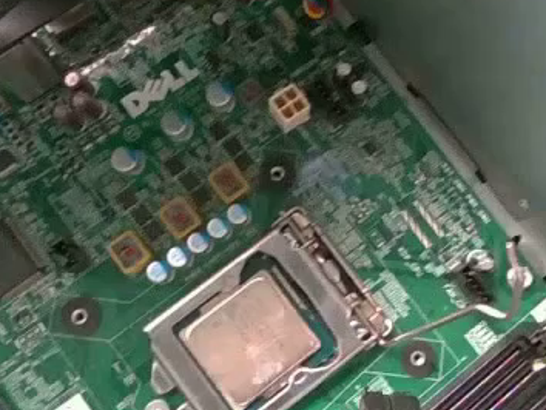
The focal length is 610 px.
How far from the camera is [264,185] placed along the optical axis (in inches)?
7.95

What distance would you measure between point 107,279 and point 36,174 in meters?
0.041

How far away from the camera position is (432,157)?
0.200 m

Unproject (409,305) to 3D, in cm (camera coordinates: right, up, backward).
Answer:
(4.4, -3.2, -19.3)

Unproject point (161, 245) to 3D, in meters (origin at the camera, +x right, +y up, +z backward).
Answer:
(-0.035, -0.013, -0.201)

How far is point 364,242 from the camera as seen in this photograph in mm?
197

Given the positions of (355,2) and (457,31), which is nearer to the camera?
(457,31)

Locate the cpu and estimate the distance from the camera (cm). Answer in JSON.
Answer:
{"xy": [252, 339], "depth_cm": 19.1}

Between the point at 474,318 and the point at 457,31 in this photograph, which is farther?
the point at 474,318

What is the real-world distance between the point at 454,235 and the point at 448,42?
0.235ft

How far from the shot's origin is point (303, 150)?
0.667 feet

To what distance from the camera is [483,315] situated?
0.192 m

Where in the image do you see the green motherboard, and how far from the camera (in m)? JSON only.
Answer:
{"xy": [33, 191], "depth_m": 0.205}

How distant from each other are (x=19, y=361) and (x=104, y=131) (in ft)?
0.244

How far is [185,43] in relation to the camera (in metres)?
0.213

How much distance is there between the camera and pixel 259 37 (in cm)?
21.0

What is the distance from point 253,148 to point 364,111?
1.58 inches

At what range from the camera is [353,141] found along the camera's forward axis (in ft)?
0.667
